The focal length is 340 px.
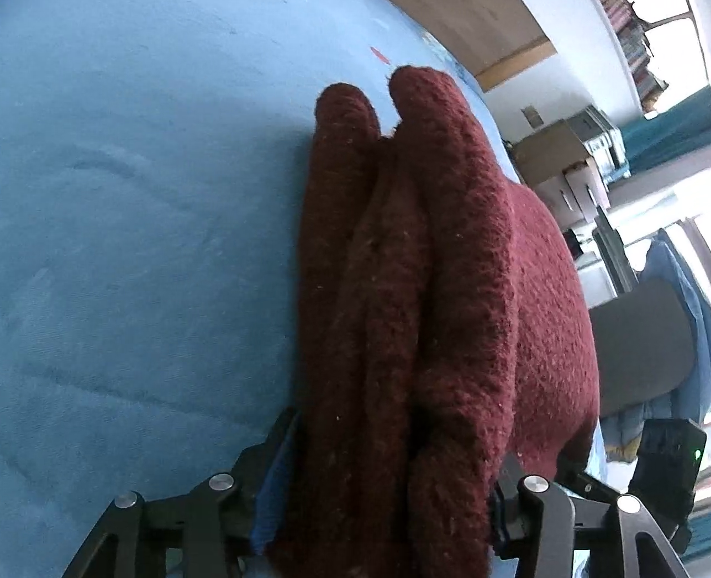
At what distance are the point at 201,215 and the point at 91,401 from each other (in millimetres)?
80

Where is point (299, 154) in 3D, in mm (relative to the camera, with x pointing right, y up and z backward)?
(-32, 78, -184)

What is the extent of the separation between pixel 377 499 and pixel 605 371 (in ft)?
4.219

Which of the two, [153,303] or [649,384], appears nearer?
[153,303]

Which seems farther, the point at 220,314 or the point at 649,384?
the point at 649,384

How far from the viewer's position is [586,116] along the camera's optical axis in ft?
4.899

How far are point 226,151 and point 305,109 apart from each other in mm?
91

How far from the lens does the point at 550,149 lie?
1633mm

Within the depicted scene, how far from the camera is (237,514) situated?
65mm

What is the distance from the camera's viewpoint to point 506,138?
5.939 ft

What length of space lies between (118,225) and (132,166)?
2.8 centimetres

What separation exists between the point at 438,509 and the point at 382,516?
18mm

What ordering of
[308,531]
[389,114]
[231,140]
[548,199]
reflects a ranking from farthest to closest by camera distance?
1. [548,199]
2. [389,114]
3. [231,140]
4. [308,531]

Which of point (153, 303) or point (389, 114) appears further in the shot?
point (389, 114)

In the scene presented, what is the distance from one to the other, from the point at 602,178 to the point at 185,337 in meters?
2.124

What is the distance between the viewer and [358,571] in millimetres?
78

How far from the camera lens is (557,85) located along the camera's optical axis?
142.1 cm

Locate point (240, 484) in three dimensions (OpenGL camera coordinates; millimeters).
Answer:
(-30, -48, -72)

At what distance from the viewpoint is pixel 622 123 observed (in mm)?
1526

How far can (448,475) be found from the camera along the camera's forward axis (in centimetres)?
7.1

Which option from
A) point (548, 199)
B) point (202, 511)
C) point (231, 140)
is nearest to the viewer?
point (202, 511)

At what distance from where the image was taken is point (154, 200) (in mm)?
109

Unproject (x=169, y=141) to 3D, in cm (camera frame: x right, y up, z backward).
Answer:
(-8.1, 6.6, -12.3)
